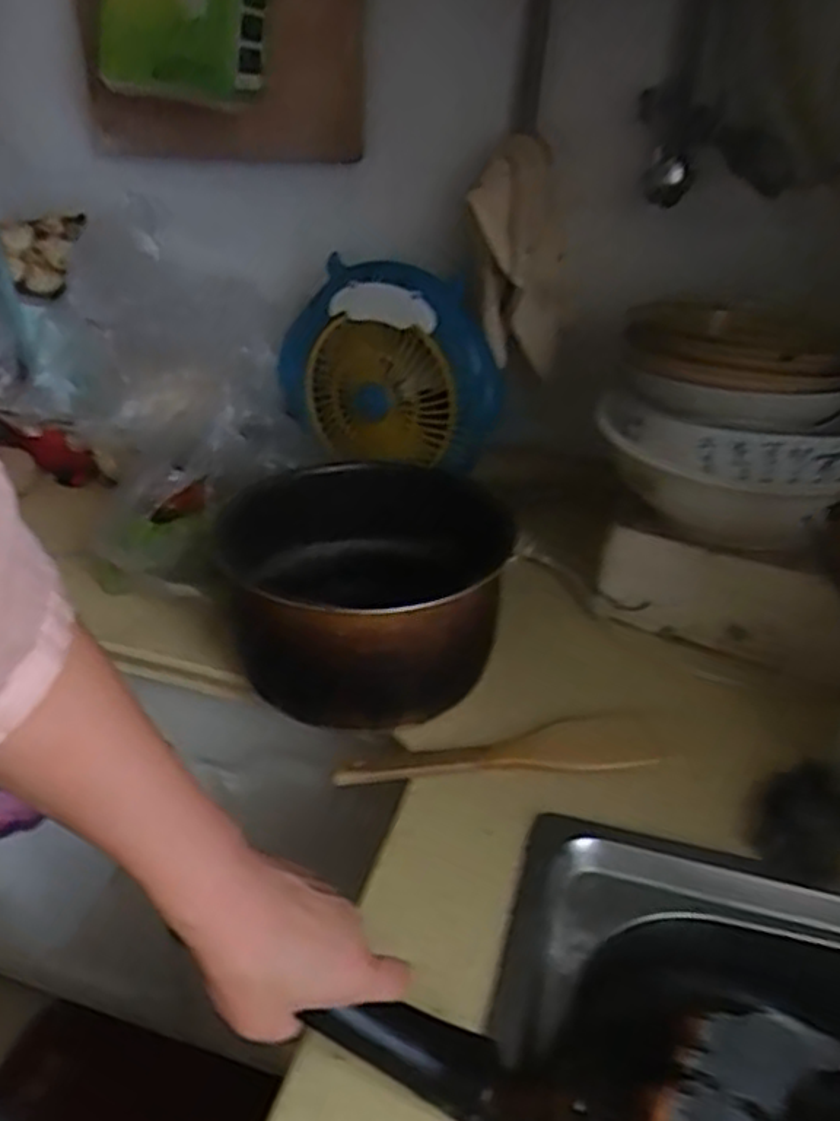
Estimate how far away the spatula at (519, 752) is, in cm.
65.7
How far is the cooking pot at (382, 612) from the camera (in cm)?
74.1
